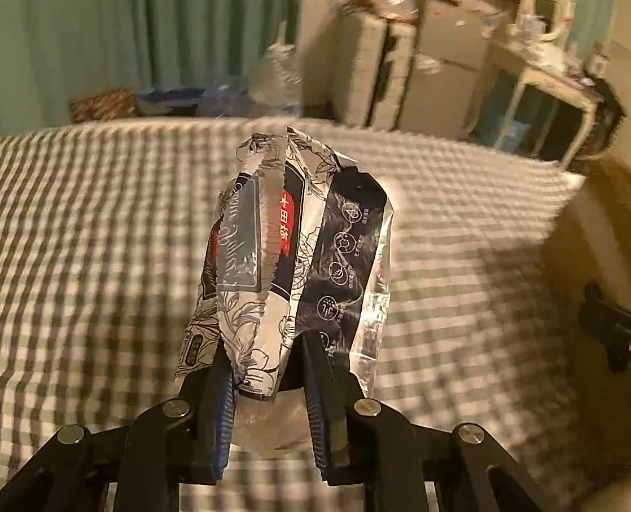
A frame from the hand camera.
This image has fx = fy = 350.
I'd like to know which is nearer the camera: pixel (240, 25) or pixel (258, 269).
pixel (258, 269)
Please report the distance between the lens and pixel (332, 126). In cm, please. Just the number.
43.5
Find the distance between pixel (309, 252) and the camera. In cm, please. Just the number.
12.9
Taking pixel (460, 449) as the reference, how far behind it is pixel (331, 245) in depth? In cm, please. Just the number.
6.9
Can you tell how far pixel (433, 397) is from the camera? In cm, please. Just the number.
23.6
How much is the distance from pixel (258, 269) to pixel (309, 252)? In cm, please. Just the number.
2.3
